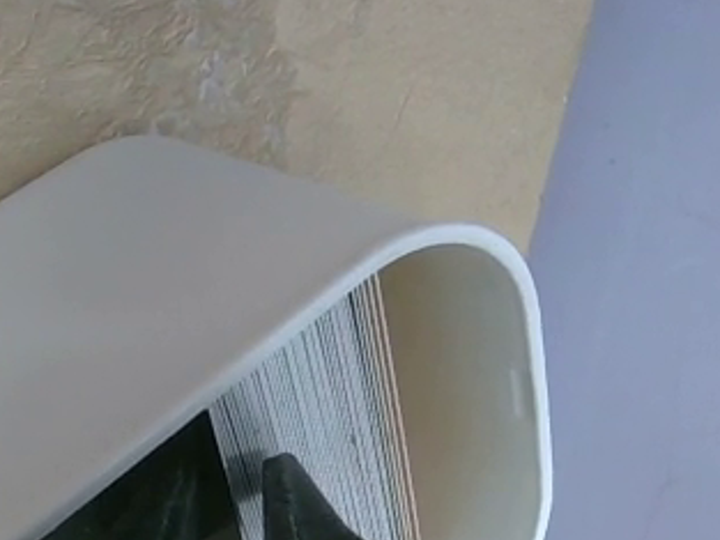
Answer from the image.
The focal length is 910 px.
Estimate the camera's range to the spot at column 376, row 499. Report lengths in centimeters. about 17.3 cm
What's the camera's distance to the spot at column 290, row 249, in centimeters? about 12.4 cm
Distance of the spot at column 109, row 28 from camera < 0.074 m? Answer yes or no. no
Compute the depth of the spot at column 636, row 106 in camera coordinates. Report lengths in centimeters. about 31.3 cm
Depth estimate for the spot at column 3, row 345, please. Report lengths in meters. about 0.120 m
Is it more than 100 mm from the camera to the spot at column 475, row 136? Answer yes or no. yes
